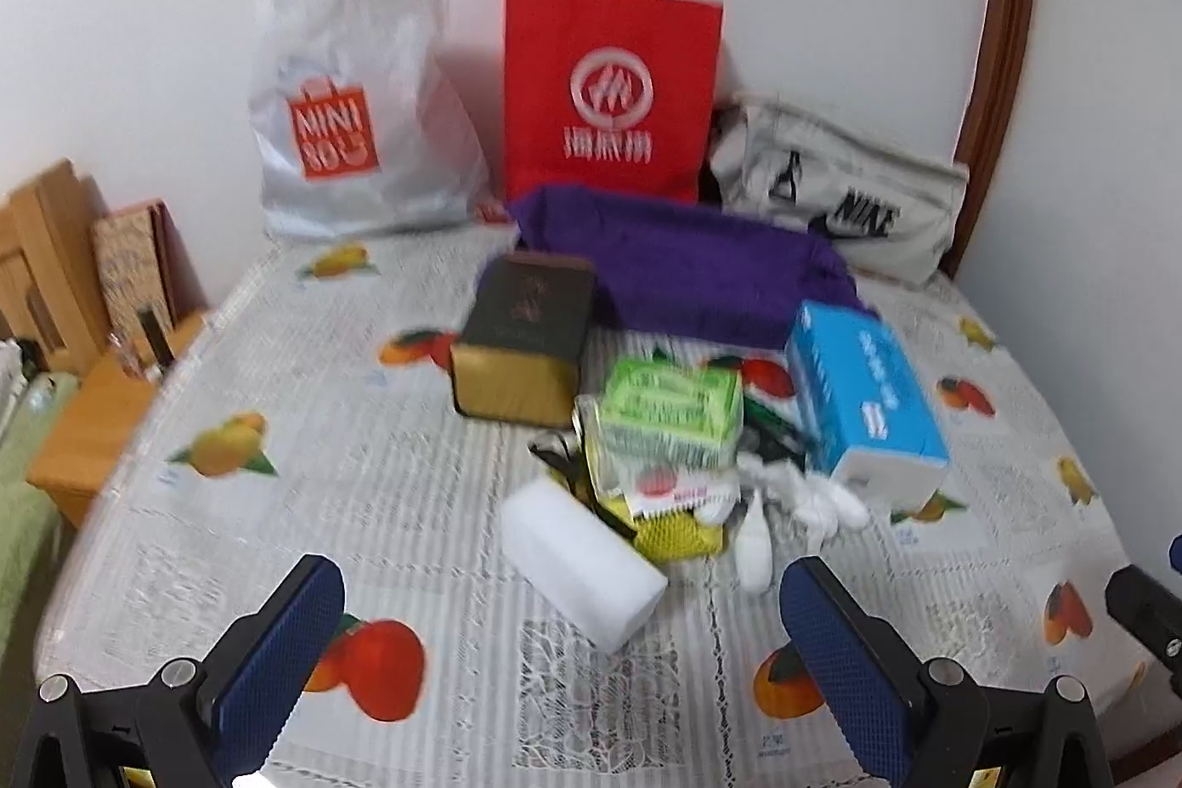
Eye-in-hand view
If a curtain were drawn across the photo starting from the left edge, would the blue tissue pack be hidden before the centre is? no
Which way should the gripper drift, left or right, to steer clear of the blue tissue pack? left
